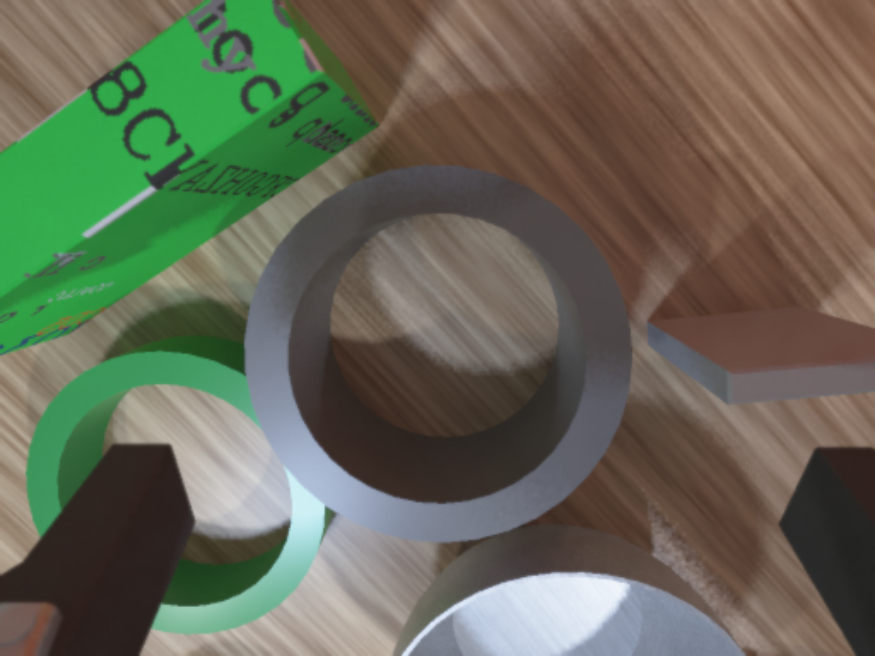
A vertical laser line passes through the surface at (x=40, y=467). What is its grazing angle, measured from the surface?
90 deg
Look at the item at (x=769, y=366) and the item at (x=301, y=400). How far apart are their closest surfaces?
1.7 cm
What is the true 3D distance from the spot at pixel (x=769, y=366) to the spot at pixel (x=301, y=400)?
11.4 cm
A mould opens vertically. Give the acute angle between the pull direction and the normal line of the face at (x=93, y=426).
90 deg
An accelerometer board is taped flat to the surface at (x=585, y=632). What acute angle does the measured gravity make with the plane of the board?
90 deg
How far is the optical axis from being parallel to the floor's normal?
11 deg
